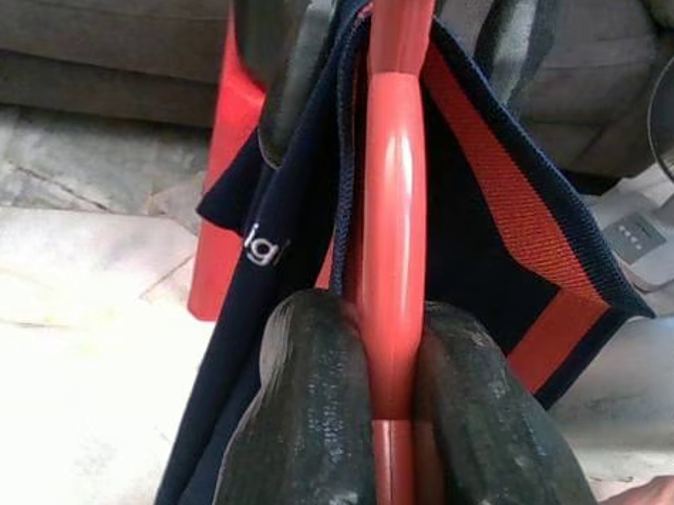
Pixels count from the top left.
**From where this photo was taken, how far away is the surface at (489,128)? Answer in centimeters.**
around 10.5 cm

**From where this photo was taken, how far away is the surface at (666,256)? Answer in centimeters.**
around 110.6 cm

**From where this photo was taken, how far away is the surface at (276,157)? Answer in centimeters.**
around 14.7 cm

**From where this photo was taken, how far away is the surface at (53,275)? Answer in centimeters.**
around 98.0 cm

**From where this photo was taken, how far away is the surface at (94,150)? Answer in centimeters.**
around 117.8 cm

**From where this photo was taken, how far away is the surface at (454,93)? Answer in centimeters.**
around 10.7 cm

